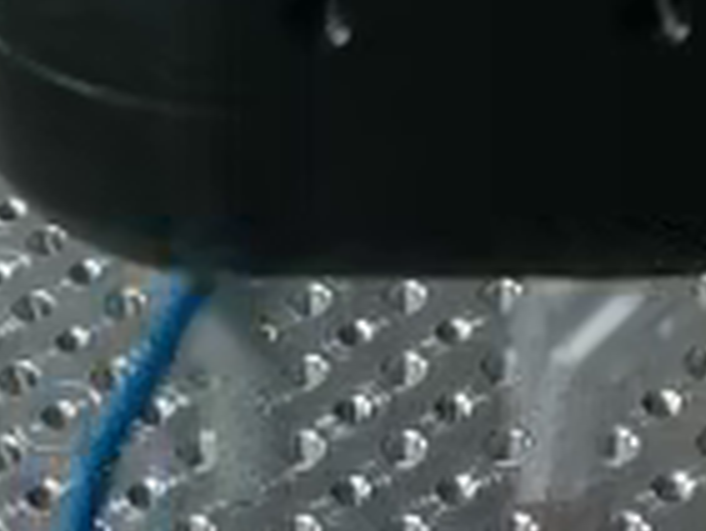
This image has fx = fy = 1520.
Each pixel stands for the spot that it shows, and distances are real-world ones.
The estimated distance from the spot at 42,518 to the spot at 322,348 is 7 cm.
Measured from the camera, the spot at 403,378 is 31 cm away.
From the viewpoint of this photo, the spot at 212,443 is 30 cm away.
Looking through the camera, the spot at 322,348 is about 31 cm away.
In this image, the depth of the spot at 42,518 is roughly 29 cm.
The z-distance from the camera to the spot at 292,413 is 30 cm.
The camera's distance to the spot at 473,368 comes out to 31 cm.
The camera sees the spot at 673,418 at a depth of 30 cm.
